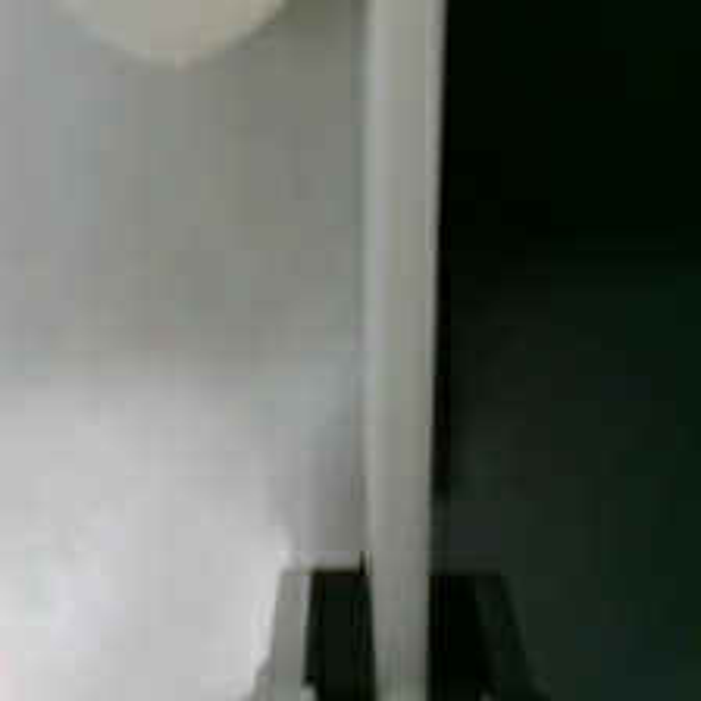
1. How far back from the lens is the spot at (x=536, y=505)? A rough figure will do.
Roughly 11 cm.
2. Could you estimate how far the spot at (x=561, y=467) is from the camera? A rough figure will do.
About 11 cm from the camera.
